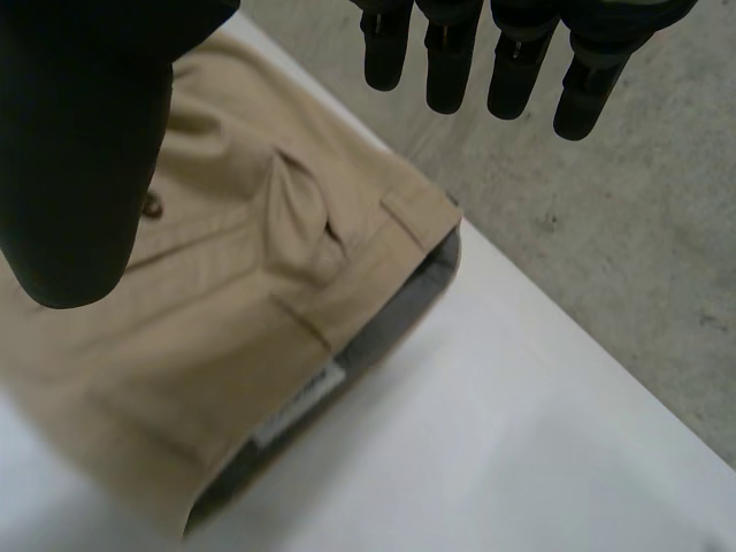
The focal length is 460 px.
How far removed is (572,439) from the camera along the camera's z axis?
0.368 m

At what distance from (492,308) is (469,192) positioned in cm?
22.1

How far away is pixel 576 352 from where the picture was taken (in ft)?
1.670

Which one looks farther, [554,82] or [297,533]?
[554,82]

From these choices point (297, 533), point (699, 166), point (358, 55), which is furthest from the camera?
point (358, 55)

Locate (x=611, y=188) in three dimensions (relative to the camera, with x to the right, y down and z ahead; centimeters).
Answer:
(29.4, -10.0, 53.5)

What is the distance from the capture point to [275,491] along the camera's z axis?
203 millimetres

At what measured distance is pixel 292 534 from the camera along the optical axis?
7.51 inches

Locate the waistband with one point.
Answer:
(345,332)

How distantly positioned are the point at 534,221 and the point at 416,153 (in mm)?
191

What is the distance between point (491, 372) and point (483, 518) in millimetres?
134

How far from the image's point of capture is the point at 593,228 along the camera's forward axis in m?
0.554

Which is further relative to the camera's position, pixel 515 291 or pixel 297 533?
pixel 515 291

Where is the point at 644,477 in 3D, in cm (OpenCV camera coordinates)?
(24.7, 18.1, 39.5)

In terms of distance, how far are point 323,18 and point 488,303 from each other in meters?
0.511

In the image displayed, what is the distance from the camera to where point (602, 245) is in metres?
0.553

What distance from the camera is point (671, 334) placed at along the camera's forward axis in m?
0.534

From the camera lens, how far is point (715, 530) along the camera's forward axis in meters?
0.407
